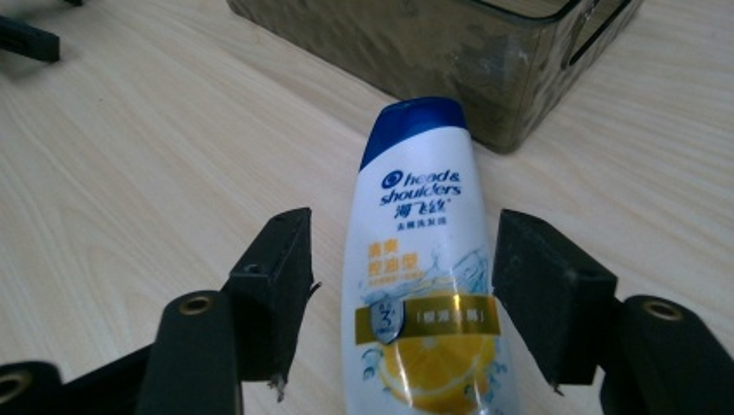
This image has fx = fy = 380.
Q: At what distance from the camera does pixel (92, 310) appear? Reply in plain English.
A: 18.5 centimetres.
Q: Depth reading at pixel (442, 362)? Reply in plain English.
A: Close to 11.8 centimetres.
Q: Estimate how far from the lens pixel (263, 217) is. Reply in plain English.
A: Close to 19.8 centimetres.
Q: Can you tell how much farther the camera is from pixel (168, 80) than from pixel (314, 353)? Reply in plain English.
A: 11.0 centimetres farther.
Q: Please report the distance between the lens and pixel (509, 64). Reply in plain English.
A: Approximately 14.9 centimetres.
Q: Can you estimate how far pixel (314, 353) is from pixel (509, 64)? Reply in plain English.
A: roughly 14.4 centimetres
